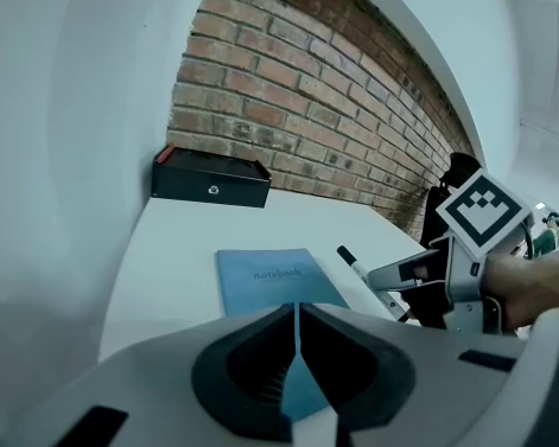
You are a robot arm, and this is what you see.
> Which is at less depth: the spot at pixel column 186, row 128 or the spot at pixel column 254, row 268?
the spot at pixel column 254, row 268
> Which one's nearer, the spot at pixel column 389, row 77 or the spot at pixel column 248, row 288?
the spot at pixel column 248, row 288
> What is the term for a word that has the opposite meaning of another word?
An antonym
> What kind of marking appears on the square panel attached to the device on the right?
A black-and-white pixelated marker
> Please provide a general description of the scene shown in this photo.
A white tabletop stands against a brick wall, with a blue notebook, a dark box and a pen-like object resting on it. A gripper's dark fingers appear in the foreground, and a second gripping device bearing a square black-and-white marker is visible on the right, near a person's arm or hand.
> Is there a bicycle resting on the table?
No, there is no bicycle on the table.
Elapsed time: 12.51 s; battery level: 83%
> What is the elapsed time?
The elapsed time is 12.51 s.
